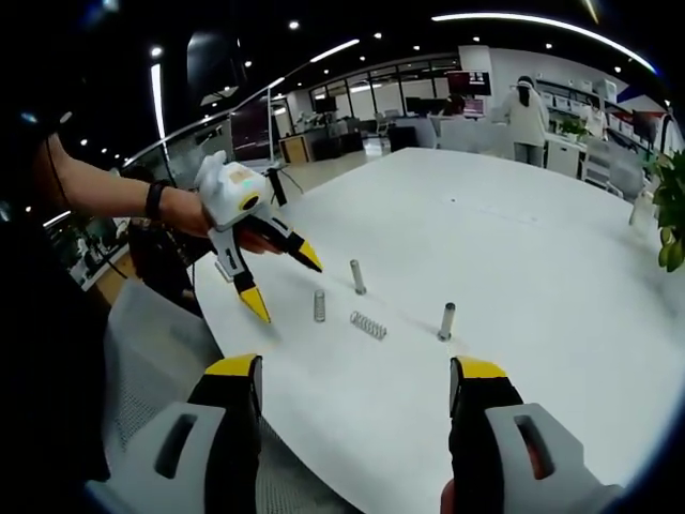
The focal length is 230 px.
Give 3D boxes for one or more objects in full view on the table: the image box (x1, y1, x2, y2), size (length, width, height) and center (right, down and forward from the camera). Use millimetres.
1. metal bolt: [438, 302, 456, 342], [13, 10, 56], [116, 75, 225] mm

